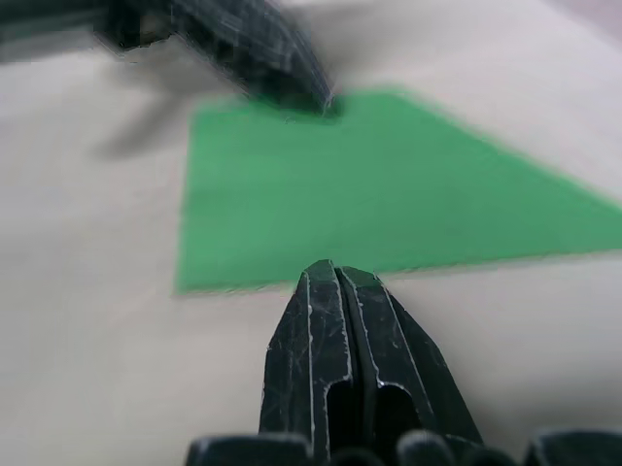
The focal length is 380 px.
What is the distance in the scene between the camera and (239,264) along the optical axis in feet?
0.345

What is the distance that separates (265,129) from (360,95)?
0.038m

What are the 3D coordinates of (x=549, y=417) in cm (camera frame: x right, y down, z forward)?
(4.7, 3.7, 7.3)

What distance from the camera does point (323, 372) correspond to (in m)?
0.060

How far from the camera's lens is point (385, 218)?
0.363ft

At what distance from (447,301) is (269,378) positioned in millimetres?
49

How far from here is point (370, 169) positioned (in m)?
0.121

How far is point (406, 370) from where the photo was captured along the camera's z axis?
0.202 ft

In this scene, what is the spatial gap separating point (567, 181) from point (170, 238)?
11.9 centimetres

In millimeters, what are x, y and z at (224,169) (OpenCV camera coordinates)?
(-29, -20, 127)

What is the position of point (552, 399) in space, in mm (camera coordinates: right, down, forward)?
(48, 34, 75)

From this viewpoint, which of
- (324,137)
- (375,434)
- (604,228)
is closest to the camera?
(375,434)

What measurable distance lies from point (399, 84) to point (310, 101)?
0.035 m

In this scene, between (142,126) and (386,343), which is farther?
(142,126)

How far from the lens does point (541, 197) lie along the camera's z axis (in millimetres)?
109

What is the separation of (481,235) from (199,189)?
87 mm

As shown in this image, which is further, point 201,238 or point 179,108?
point 179,108

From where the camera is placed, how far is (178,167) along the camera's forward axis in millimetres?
131

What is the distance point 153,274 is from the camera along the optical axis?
0.106m

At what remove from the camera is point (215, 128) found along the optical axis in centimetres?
14.1

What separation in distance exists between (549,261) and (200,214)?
99 mm

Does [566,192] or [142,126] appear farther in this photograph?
[142,126]

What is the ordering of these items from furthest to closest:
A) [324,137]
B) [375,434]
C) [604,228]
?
[324,137]
[604,228]
[375,434]
